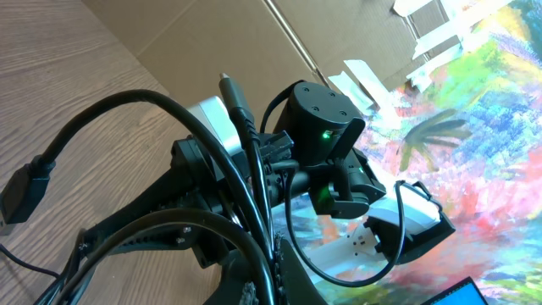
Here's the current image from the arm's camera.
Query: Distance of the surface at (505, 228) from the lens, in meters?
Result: 1.261 meters
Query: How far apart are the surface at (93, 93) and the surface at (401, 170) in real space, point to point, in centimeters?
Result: 106.9 centimeters
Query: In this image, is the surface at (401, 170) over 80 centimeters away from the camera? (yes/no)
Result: yes
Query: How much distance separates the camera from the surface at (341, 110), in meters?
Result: 0.241 meters
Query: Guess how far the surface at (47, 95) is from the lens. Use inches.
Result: 20.6 inches
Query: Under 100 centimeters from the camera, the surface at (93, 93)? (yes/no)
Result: yes
